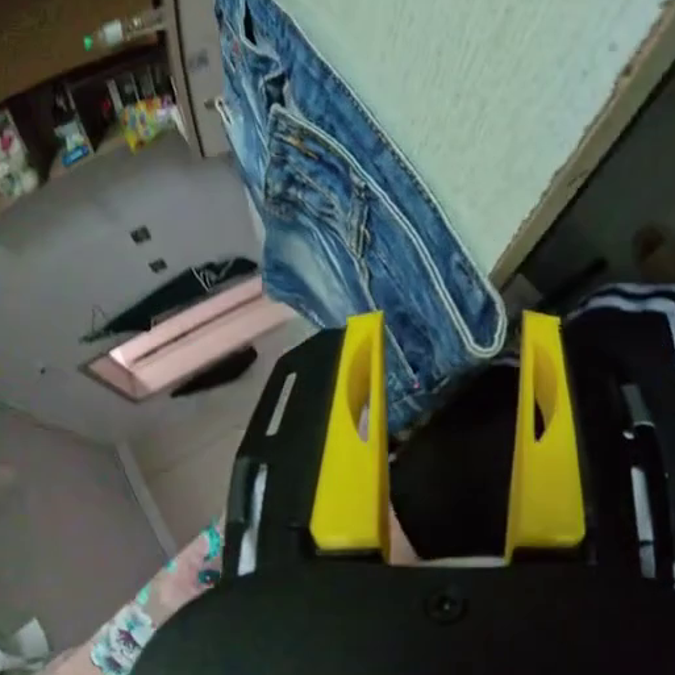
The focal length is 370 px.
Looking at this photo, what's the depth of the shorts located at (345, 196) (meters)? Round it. That's 0.19 meters.
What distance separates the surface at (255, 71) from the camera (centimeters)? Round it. 22 centimeters, roughly.
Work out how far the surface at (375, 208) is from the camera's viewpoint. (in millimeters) I'd say 170 millimeters.
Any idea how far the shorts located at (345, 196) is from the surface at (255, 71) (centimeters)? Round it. roughly 13 centimeters
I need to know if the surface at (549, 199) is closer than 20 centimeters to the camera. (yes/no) Yes
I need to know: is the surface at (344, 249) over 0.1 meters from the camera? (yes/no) Yes
